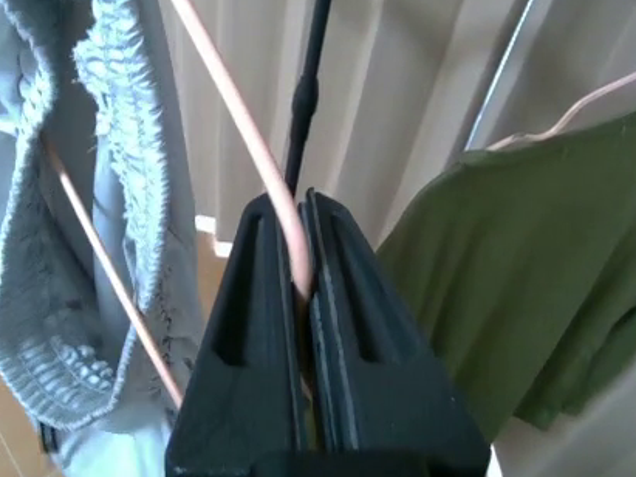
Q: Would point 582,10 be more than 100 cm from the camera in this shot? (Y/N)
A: N.
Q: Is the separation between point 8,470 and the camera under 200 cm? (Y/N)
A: Y.
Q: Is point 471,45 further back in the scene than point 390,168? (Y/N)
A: N.
